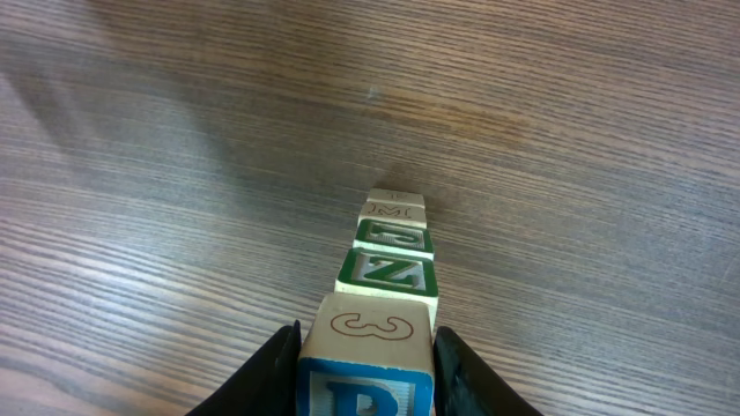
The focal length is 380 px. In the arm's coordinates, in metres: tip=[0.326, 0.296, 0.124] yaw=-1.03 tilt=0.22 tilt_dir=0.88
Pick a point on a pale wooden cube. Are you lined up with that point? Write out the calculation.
Pale wooden cube: pixel (365, 359)
Going straight down, the gripper lands at: (365, 345)
Offset right in the picture ≈ 0.002 m
Offset up in the picture ≈ 0.005 m, after correcting for the viewing angle (in raw pixels, the point is below the landing spot)
Picture right, in the arm's axes = (cos(yaw), sin(yaw)) = (cos(-1.03), sin(-1.03)) = (0.515, -0.857)
Picture up, in the arm's axes = (-sin(yaw), cos(yaw)) = (0.857, 0.515)
Move = offset right × picture right + offset up × picture up = 0.002 × (0.515, -0.857) + 0.005 × (0.857, 0.515) = (0.005, 0.001) m
New position = tip + move = (0.326, 0.296) + (0.005, 0.001) = (0.331, 0.297) m
Distance to move = √(0.005² + 0.001²) = 0.005 m
Lined up (within 0.02 m)? 0.005 < 0.02, so yes
